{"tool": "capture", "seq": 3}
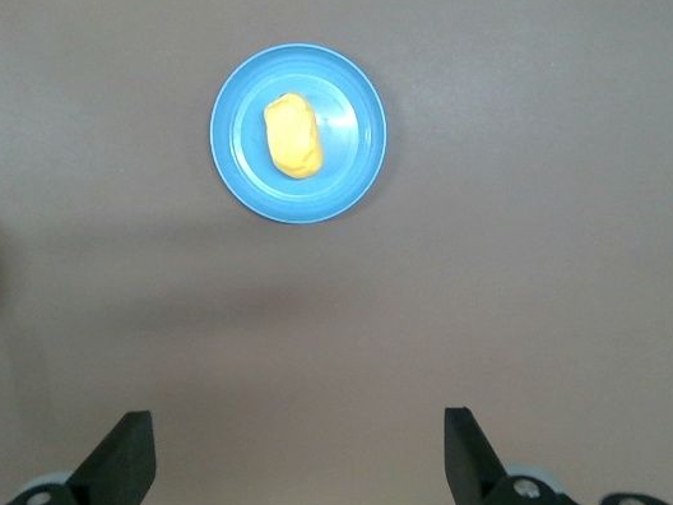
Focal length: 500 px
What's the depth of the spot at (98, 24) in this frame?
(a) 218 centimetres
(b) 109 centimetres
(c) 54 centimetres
(c)
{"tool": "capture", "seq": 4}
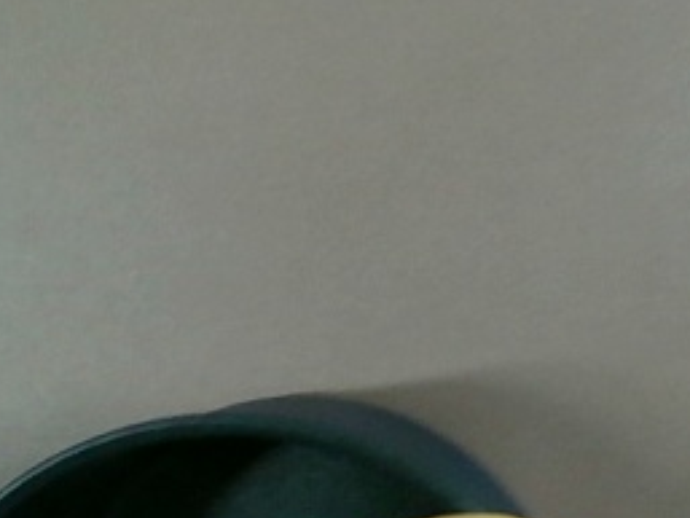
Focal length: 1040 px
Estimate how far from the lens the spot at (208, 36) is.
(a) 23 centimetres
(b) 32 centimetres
(b)
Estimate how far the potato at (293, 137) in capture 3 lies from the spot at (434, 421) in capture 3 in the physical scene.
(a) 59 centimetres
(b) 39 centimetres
(b)
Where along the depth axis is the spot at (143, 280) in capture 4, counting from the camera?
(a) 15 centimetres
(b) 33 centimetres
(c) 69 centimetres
(b)
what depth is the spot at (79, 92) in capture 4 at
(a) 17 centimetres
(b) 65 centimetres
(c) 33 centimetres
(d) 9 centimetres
(c)
